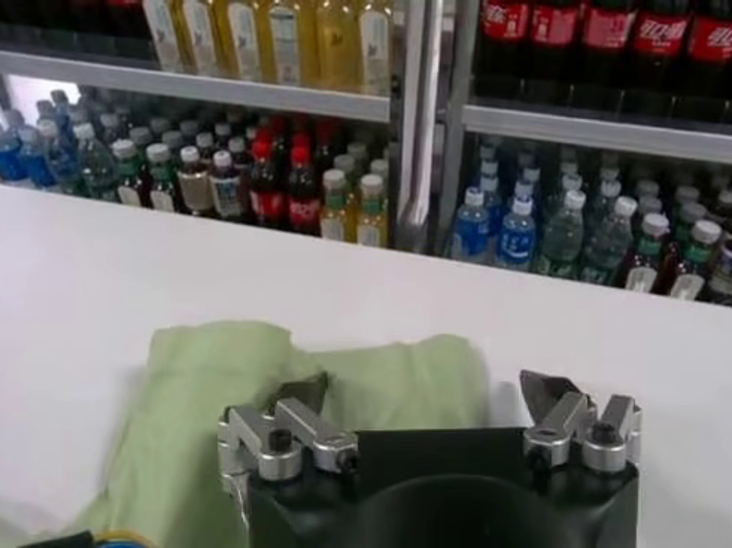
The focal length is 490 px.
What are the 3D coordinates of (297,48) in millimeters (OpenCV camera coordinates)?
(-108, -360, 792)

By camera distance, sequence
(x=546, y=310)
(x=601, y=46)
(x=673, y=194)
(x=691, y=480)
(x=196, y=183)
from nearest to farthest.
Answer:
(x=691, y=480), (x=546, y=310), (x=601, y=46), (x=673, y=194), (x=196, y=183)

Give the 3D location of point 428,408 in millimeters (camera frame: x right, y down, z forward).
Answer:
(28, 60, 216)

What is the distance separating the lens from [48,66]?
925mm

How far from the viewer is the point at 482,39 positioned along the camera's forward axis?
699 mm

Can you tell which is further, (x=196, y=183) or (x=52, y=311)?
(x=196, y=183)

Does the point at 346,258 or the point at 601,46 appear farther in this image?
the point at 601,46

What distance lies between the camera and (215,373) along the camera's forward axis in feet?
0.77

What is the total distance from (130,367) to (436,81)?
543 mm

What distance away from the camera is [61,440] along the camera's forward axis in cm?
21.1

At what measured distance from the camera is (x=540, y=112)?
0.71 meters

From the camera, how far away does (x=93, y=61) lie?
2.957ft

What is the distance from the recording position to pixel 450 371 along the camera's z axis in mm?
230

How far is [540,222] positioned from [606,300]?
620mm

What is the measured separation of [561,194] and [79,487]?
0.80 m

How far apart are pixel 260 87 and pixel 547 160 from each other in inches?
21.58

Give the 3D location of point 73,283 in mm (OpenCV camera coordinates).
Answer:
(-164, 5, 291)

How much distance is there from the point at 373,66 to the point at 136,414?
680 mm

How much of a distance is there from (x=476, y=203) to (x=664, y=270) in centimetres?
35.2

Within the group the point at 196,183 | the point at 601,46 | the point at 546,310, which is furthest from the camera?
the point at 196,183

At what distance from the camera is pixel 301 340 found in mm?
253

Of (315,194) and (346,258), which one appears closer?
(346,258)

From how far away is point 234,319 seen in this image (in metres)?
0.27
